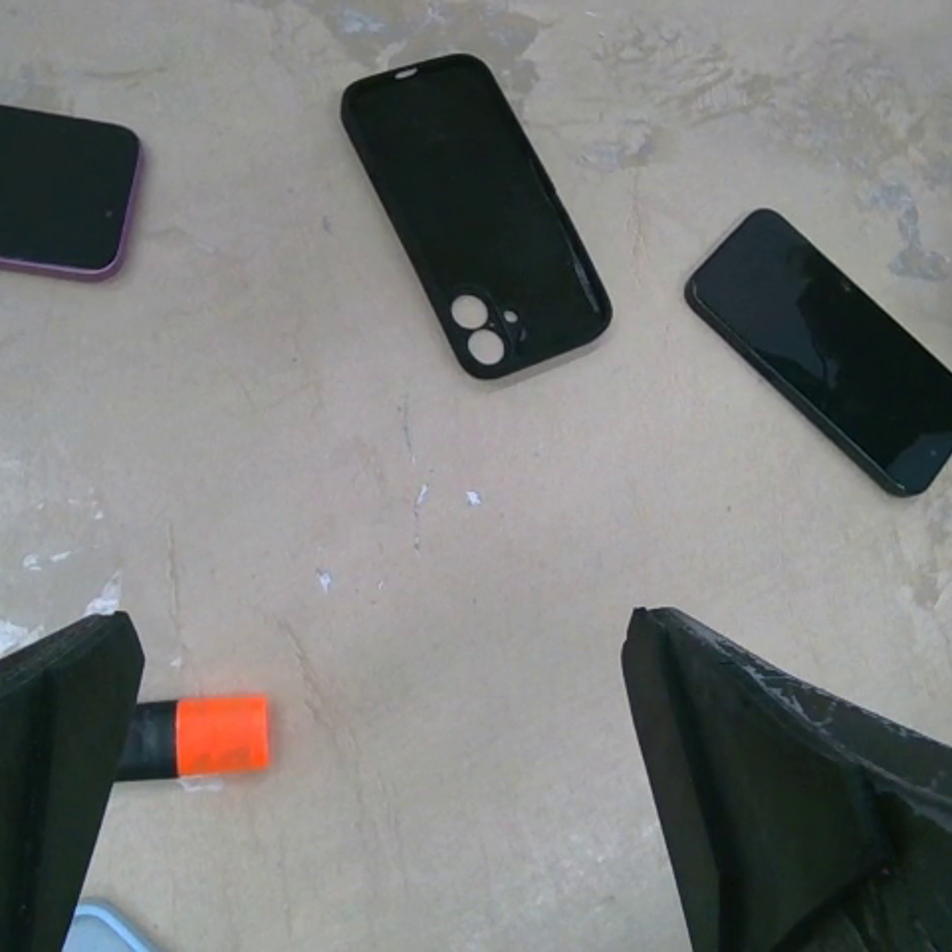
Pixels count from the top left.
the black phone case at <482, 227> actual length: 15 centimeters
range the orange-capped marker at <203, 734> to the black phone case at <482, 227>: 24 centimeters
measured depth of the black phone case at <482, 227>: 38 centimeters
